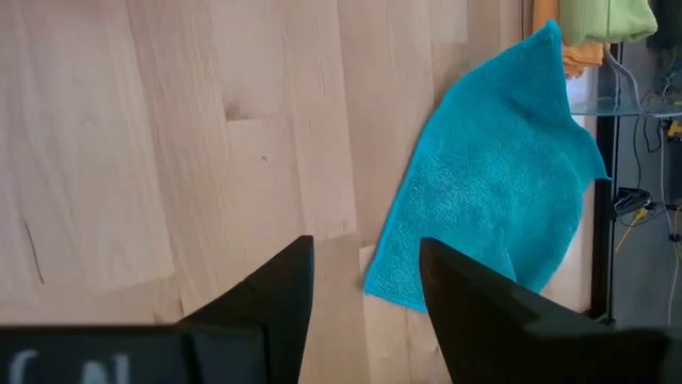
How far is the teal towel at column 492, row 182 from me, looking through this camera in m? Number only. 0.359
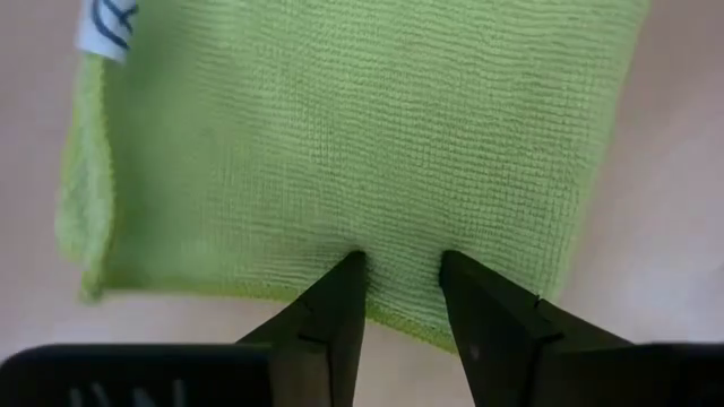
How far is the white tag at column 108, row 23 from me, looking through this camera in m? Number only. 0.093
